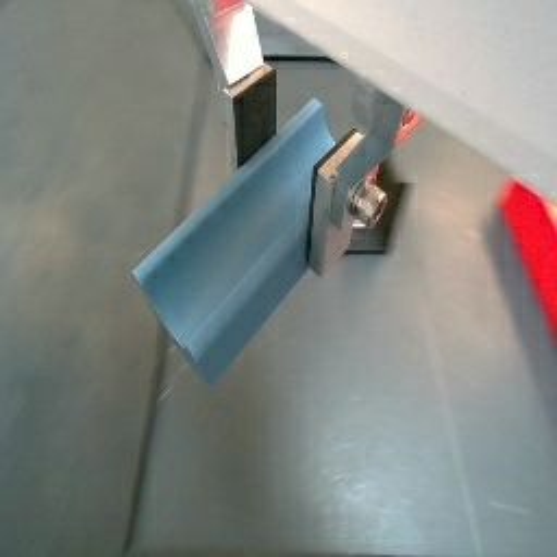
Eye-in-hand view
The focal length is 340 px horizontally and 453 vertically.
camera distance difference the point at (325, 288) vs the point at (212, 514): 8.8 cm.
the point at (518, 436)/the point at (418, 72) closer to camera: The point at (418, 72).
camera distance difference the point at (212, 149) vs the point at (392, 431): 16.0 cm.
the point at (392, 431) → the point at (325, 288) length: 11.7 cm.
